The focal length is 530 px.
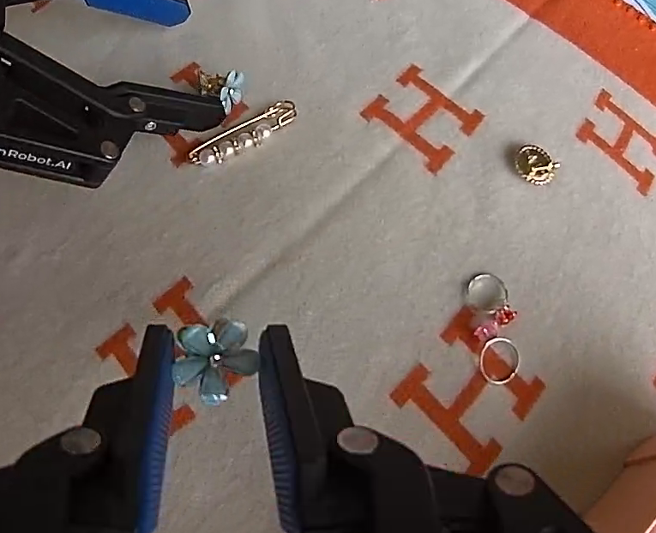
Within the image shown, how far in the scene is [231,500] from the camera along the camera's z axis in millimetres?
164

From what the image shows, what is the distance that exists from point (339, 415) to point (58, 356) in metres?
0.14

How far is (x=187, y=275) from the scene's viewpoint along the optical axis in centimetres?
19.6

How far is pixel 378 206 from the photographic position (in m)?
0.21

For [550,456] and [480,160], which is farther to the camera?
[480,160]

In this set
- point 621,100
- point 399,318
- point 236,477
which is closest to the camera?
point 236,477

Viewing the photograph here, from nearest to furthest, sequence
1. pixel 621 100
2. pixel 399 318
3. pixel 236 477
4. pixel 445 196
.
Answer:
pixel 236 477 → pixel 399 318 → pixel 445 196 → pixel 621 100

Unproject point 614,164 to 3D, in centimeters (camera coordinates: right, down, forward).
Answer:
(13.9, -4.3, 22.0)

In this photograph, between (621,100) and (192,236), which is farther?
(621,100)

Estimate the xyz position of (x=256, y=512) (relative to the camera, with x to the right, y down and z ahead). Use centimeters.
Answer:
(-2.0, 8.3, 16.2)

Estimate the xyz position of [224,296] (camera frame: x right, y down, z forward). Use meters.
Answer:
(-0.038, 0.011, 0.194)

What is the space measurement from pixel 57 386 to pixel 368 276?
12.5 centimetres

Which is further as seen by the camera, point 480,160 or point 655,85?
point 655,85

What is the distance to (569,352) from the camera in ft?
0.61

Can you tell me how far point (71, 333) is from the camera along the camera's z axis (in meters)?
0.18

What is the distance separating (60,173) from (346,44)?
0.16 m

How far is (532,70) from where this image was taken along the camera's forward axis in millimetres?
243

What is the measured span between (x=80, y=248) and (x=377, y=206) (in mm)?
124

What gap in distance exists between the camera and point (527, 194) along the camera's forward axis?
0.699 feet

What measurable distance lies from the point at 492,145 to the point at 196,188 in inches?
5.19

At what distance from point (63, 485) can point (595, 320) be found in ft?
0.63

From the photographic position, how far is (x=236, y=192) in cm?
21.2

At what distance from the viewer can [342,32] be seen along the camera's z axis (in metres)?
0.25
